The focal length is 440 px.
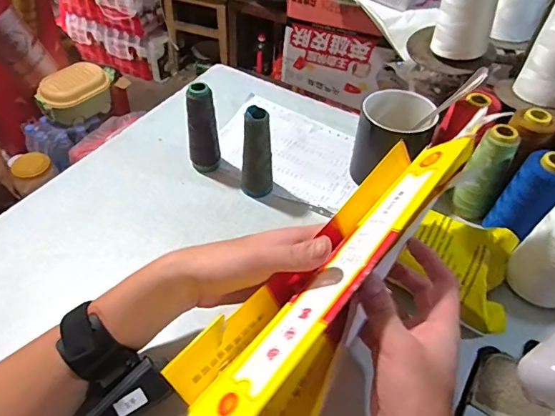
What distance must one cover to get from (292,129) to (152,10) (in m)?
1.68

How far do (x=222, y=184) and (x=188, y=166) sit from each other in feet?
0.17

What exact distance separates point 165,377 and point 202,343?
0.115ft

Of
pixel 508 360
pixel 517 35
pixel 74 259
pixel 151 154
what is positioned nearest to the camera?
pixel 508 360

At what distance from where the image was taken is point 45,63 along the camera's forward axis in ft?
4.60

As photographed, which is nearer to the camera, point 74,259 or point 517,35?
point 74,259

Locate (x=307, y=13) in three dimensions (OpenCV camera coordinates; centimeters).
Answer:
(6.1, -40.6, 92.5)

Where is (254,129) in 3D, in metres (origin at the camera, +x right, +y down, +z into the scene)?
(-0.024, -0.083, 0.464)

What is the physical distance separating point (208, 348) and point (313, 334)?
0.09 metres

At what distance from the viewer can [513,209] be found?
1.509 feet

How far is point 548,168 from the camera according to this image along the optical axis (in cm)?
42.8

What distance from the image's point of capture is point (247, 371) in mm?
287

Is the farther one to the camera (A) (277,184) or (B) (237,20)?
(B) (237,20)

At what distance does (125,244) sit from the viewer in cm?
46.4

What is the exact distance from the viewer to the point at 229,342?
0.34m

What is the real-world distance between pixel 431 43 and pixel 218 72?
0.32 meters

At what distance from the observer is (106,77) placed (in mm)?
1479

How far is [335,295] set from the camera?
29.1 cm

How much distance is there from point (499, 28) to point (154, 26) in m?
1.71

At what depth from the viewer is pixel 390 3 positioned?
810 millimetres

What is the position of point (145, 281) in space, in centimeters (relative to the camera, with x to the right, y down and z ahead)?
(-9.9, 5.5, 32.2)

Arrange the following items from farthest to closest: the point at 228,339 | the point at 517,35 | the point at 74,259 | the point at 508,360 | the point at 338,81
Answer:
the point at 338,81 > the point at 517,35 > the point at 74,259 > the point at 508,360 > the point at 228,339

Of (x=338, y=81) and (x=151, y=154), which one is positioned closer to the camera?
(x=151, y=154)
